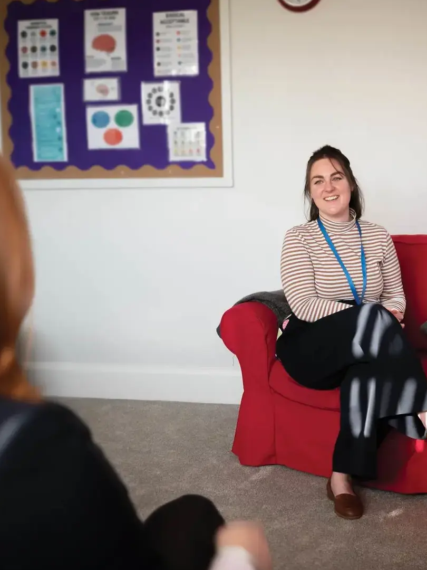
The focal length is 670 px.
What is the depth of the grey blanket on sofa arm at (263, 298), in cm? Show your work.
Edge pixels: (217, 326), (290, 315)
Actual size ≈ 28.8 cm
Size in the image = √((290 − 217)² + (326 − 315)²) = 74 px
Depth = focal length × actual size / size in the image = 670 × 28.8 / 74 = 260.8 cm
